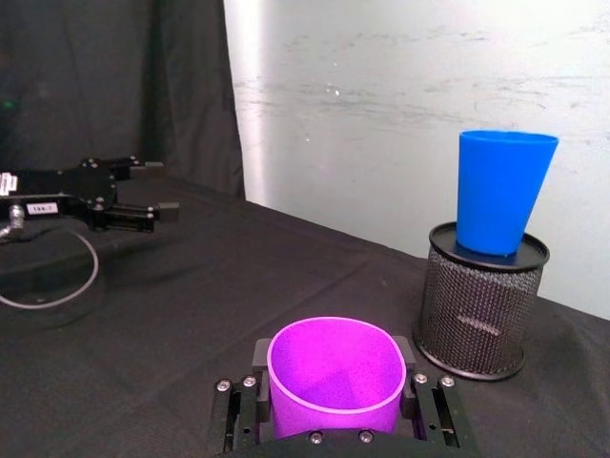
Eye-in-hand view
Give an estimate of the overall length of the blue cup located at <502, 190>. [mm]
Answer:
Best guess, 95 millimeters.
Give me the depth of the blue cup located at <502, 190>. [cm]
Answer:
The blue cup located at <502, 190> sits about 25 centimeters away.
